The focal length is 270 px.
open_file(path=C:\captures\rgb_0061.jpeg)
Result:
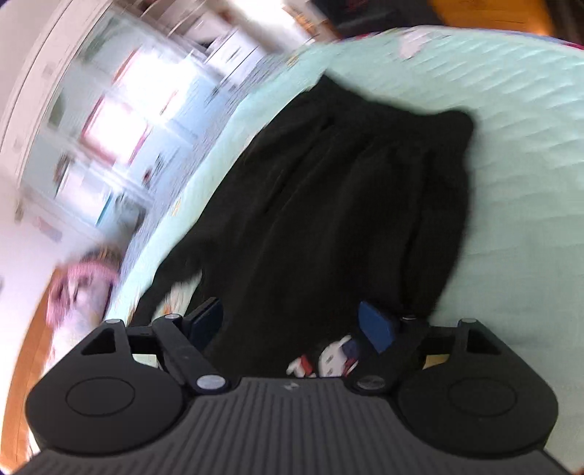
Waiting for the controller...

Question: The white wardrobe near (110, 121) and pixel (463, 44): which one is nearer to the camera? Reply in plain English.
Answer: Pretty sure it's pixel (463, 44).

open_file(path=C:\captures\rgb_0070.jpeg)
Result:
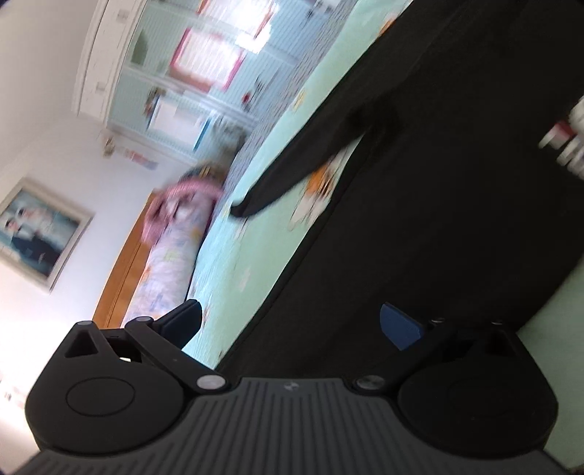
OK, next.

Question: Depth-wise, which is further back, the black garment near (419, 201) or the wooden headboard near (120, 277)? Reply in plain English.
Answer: I'd go with the wooden headboard.

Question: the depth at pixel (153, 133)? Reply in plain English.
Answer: Maybe 252 cm.

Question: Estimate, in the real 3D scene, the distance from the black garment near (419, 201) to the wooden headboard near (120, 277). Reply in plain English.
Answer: Around 187 cm, point to point.

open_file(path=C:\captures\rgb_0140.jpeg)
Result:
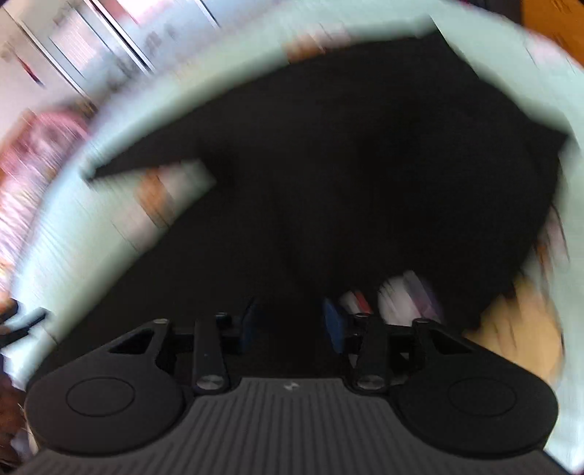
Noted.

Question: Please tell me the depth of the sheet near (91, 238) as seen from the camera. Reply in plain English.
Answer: Approximately 40 cm.

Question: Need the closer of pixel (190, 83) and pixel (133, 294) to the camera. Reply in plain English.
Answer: Pixel (133, 294) is nearer.

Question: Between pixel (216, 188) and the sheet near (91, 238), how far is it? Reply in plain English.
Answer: It's about 32 cm.

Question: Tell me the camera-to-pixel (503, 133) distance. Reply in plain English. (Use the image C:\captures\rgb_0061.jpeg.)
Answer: I'd say 13 cm.

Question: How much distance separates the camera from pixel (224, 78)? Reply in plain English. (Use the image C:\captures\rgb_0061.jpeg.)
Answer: The depth is 201 cm.

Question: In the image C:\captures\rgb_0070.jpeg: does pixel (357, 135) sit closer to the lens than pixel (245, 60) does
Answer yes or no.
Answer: Yes.

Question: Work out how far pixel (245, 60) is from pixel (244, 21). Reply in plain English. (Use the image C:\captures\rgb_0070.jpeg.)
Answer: The distance is about 39 cm.

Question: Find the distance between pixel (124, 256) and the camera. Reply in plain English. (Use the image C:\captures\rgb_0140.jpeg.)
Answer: Somewhere near 30 cm.

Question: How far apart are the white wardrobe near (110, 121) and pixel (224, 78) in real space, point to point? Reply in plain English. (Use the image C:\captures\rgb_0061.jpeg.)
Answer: Just about 110 cm.

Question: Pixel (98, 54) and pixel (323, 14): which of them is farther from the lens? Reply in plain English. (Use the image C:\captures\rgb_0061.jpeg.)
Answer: Looks like pixel (98, 54).

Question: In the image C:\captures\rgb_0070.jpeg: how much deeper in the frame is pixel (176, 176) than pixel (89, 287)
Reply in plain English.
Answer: It's 107 cm deeper.

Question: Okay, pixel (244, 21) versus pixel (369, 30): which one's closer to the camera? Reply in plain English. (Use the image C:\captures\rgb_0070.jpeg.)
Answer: That would be pixel (369, 30).

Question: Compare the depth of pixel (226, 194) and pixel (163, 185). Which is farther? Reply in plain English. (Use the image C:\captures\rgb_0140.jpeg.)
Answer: I think pixel (163, 185).

